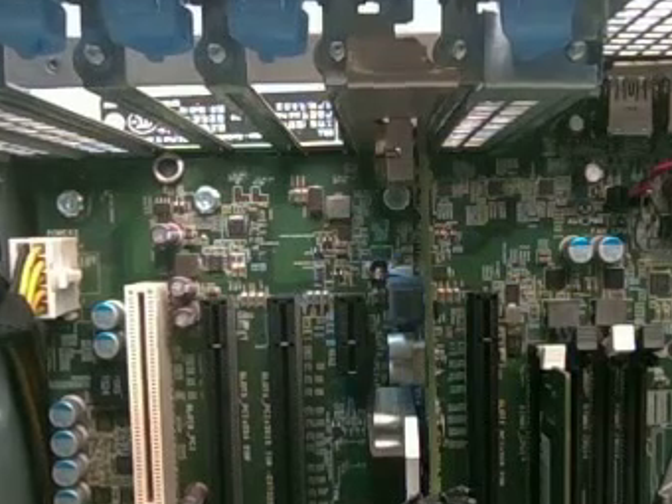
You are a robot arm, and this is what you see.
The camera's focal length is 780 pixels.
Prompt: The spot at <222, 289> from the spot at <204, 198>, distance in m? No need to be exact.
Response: About 0.03 m.

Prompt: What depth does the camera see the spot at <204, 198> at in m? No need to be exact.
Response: About 0.24 m.

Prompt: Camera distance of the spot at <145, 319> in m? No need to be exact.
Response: About 0.23 m.

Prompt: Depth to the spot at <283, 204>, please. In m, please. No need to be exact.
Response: About 0.24 m.

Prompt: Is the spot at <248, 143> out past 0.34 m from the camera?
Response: Nope.

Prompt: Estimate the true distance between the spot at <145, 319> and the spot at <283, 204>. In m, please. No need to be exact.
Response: About 0.05 m.

